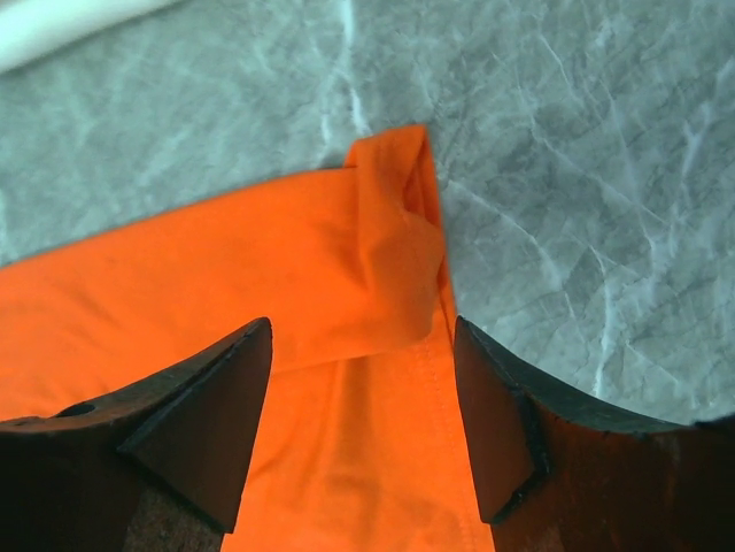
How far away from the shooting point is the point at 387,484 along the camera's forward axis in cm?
23.1

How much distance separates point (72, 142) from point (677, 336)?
0.981 feet

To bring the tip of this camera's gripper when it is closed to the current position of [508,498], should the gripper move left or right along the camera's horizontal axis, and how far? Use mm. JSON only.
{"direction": "right", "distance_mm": 31}

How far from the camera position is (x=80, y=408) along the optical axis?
0.254 feet

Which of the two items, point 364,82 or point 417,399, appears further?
point 417,399

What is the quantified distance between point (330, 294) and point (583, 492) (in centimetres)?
15.5

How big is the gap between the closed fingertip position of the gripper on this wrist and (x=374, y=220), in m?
0.052

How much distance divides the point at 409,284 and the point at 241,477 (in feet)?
0.318

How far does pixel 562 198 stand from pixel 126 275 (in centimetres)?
21.6

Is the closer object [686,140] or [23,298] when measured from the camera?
[686,140]

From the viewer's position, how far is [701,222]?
174mm

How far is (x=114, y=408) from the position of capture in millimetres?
76

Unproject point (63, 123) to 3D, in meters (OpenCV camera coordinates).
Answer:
(-0.159, -0.076, 0.228)

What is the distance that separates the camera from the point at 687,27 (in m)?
0.160

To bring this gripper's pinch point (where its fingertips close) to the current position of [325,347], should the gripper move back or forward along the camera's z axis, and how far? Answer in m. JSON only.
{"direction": "forward", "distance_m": 0.059}

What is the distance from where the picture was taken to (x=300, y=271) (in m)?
0.206

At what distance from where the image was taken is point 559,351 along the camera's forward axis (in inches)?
7.83

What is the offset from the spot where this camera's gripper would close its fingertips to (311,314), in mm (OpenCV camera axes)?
(-25, 0, 60)

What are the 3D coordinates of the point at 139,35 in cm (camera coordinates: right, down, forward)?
(-11.0, -11.0, 20.7)

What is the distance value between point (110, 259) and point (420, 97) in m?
0.179

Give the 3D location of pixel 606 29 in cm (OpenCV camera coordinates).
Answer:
(8.6, -9.1, 16.6)

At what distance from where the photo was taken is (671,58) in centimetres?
16.3

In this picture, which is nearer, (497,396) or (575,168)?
(497,396)

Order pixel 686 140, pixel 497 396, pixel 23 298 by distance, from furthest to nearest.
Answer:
pixel 23 298 > pixel 686 140 > pixel 497 396

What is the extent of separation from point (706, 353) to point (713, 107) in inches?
3.84

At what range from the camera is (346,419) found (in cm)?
22.6

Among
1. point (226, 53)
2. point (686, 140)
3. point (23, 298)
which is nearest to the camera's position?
point (686, 140)
